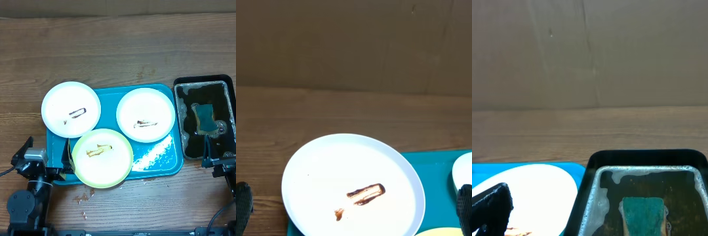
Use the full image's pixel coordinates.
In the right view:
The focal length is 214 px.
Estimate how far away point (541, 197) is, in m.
0.34
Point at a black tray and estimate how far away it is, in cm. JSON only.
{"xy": [643, 157], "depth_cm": 36.6}
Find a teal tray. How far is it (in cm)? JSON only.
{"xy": [554, 164], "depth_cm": 40.1}
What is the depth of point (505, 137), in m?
0.55
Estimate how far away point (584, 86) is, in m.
0.63
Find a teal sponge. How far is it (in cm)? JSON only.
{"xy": [644, 215], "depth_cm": 26.4}
